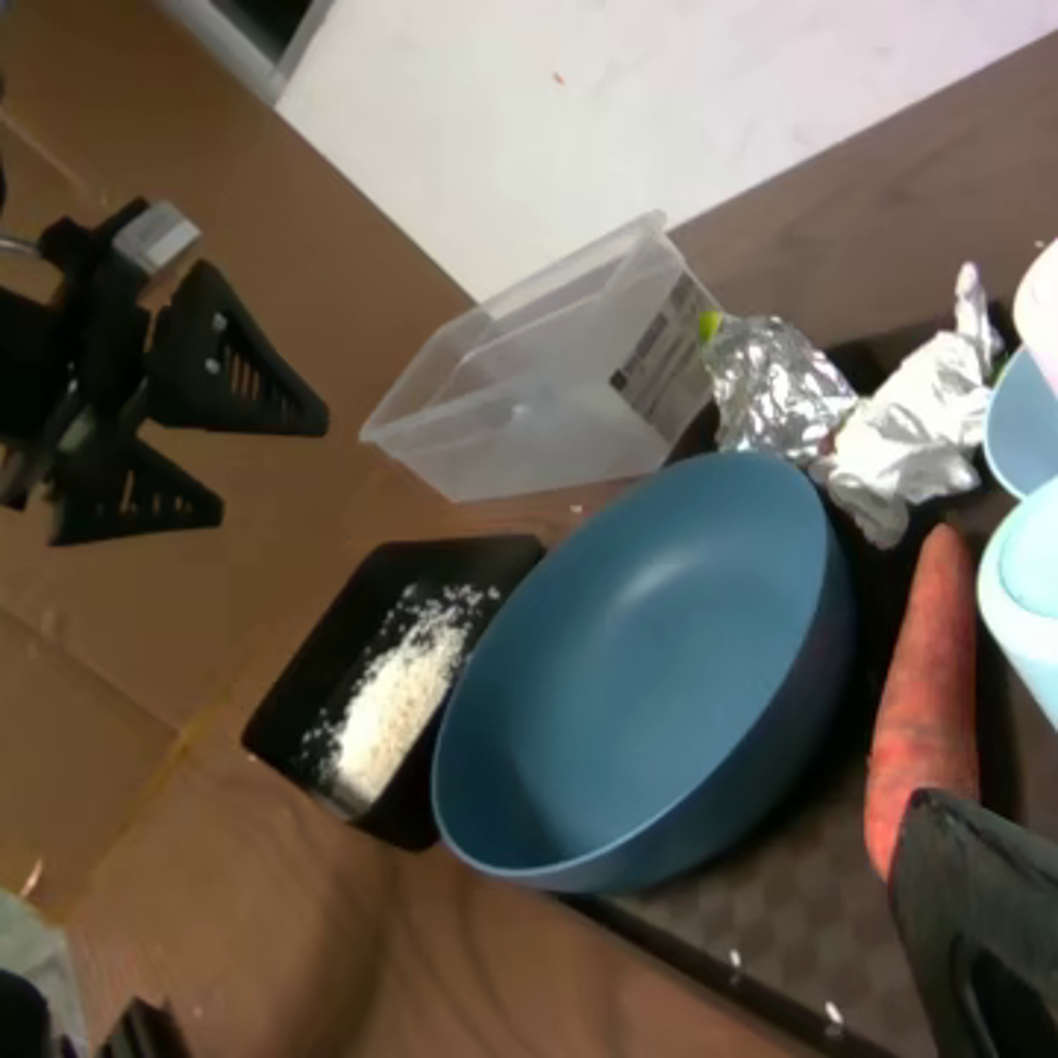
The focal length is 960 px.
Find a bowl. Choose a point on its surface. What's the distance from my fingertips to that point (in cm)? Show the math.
Where the fingertips would meet: at (406, 874), depth ≈ 9.5 cm
Bowl: at (656, 674), depth ≈ 42.2 cm
Ahead = object depth − fingertip depth = 42.2 − 9.5 = 32.7 cm
Right of the fingertips ≈ 11.0 cm
Down from the fingertips ≈ 3.2 cm
Straight-line distance = √(ahead² + right² + down²) = √(32.7² + 11.0² + 3.2²) = 34.6 cm
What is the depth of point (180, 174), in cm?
102.2
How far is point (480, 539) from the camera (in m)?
0.67
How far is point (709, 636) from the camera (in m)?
0.41
